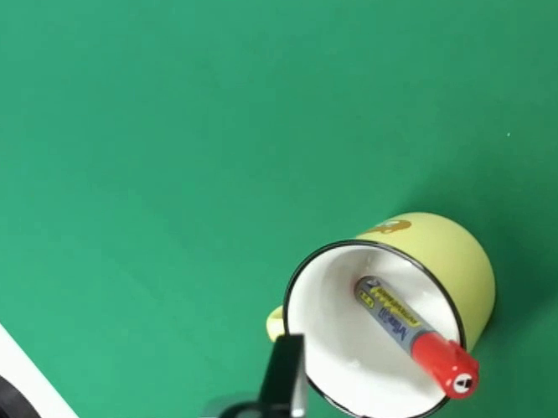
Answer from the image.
To slide the yellow mug to the horizontal centre of the photo, which way should it move, right or left?
left

Which vertical rule-of-thirds line is the yellow mug nearer to: right or left?
right

